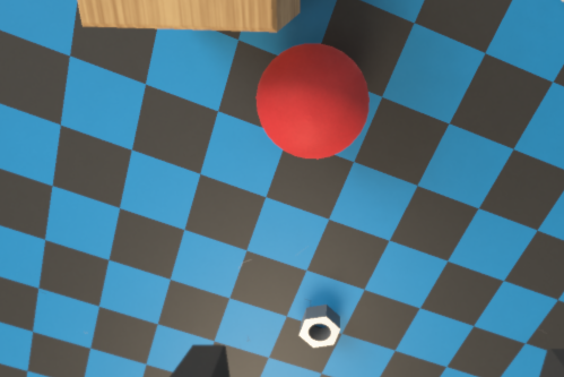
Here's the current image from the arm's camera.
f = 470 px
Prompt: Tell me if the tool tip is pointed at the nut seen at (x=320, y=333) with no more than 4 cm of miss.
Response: no

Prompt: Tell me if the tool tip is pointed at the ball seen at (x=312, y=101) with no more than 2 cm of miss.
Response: no

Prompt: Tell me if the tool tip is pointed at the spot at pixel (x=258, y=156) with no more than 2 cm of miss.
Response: no

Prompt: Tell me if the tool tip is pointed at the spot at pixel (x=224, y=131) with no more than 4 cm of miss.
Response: no

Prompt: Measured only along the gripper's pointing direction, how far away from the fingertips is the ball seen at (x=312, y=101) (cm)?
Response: about 6.1 cm

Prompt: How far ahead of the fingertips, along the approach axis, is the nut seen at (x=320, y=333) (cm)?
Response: about 8.8 cm

